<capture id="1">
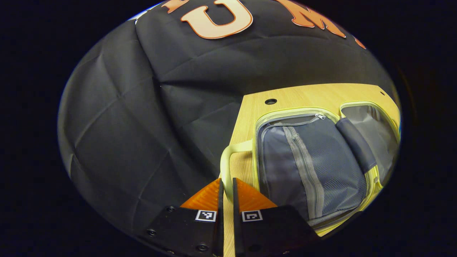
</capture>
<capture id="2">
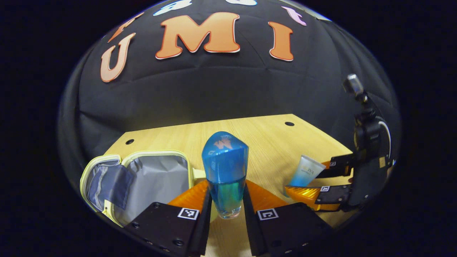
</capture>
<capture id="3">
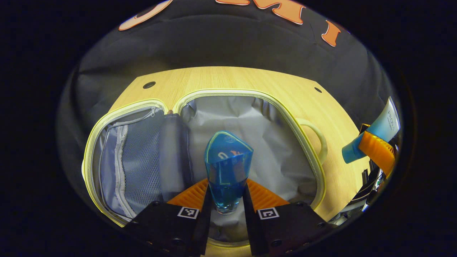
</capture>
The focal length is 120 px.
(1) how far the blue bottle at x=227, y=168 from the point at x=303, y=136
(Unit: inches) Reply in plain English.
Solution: ~6.9 in
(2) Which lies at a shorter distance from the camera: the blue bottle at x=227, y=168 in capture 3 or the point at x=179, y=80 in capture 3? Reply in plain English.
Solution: The nearer one is the blue bottle at x=227, y=168 in capture 3.
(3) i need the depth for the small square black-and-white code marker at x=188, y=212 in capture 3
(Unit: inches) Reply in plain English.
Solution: It's 2.3 in away.
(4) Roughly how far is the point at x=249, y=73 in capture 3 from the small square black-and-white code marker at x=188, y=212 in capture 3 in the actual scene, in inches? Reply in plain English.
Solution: 22.7 in
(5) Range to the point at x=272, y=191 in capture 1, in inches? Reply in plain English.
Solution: 6.6 in.
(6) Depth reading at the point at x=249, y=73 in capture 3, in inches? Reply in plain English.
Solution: Somewhere near 19.1 in.
